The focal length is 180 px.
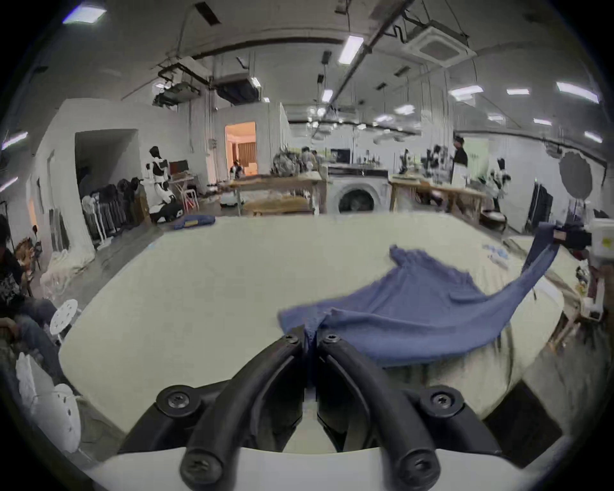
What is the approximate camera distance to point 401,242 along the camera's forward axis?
2.001ft

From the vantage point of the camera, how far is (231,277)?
17.92 inches

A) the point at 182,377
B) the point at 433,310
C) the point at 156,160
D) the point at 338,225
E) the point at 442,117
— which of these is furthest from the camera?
the point at 442,117

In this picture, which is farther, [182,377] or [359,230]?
[359,230]

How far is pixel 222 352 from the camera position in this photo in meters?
0.28

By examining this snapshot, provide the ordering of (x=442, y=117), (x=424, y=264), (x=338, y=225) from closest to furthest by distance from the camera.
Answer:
(x=424, y=264) → (x=338, y=225) → (x=442, y=117)

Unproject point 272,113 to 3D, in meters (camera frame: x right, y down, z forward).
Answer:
(-1.159, -4.404, 4.944)

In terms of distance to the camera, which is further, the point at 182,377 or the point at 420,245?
the point at 420,245

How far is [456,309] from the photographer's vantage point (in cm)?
31.7

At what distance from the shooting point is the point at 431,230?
70.1cm

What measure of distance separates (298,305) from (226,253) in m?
0.32

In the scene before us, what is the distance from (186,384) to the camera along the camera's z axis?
0.21m

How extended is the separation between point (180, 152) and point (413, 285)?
21.636ft

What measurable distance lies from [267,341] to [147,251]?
658mm

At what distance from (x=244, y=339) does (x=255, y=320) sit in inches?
1.91

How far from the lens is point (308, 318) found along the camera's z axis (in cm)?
34.3

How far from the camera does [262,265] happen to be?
0.50m

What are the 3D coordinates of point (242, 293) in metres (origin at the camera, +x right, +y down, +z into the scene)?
(-0.155, 0.115, 0.409)

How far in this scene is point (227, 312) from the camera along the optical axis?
0.36 m

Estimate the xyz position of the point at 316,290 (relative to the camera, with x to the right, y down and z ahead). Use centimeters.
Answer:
(2.2, 10.5, 42.1)

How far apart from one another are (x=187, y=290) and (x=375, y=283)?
48.7 cm

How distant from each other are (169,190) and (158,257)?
3415 millimetres

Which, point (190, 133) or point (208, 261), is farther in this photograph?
point (190, 133)
